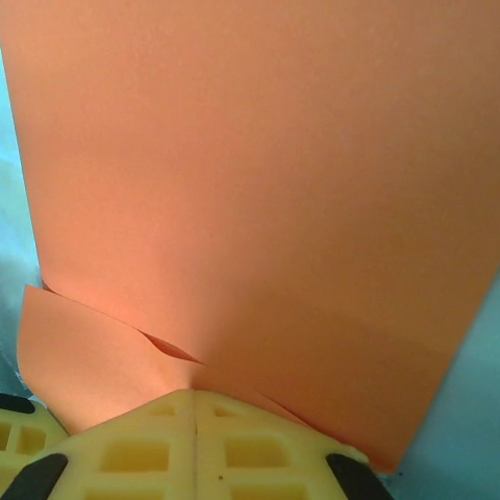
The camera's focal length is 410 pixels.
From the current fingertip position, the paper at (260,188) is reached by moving 0.9cm right, 5.5cm up and 1.0cm back.
